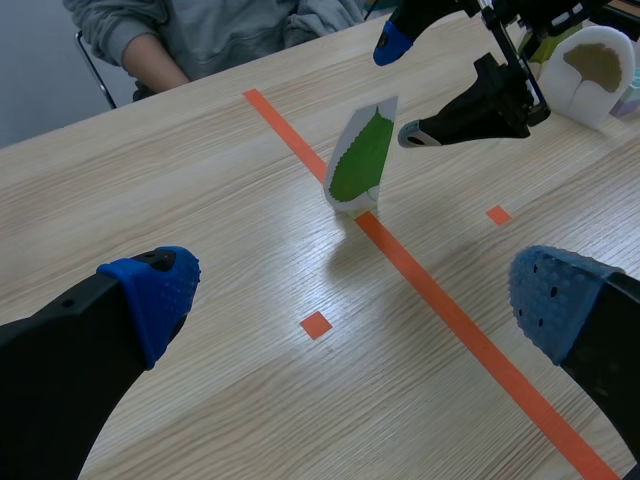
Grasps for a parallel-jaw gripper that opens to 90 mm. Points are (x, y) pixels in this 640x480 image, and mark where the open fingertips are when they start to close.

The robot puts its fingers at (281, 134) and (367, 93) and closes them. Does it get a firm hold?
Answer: No

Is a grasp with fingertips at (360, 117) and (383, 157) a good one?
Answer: Yes

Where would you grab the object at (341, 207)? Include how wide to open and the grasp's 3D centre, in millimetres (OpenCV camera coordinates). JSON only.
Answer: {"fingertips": [[315, 151], [415, 122]], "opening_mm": 86, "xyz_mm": [34, -87, 306]}

